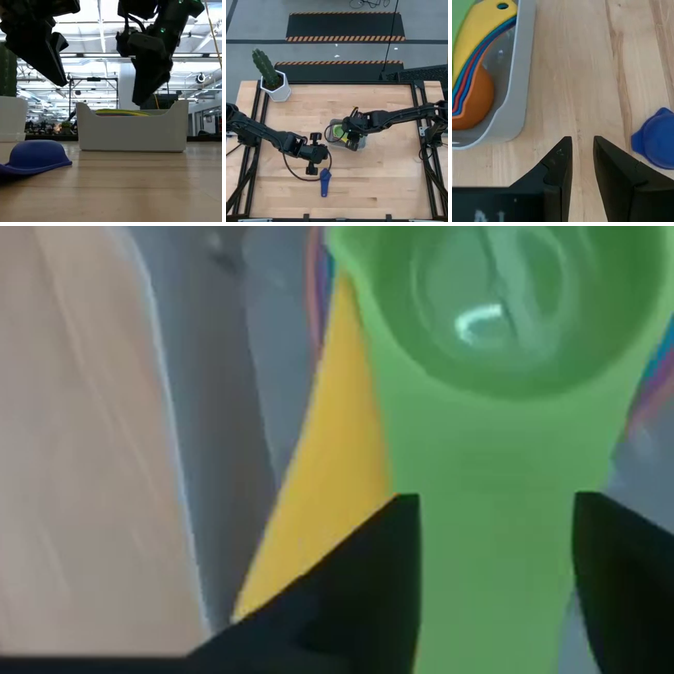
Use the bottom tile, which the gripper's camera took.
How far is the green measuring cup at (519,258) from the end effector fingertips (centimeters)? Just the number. 4.5
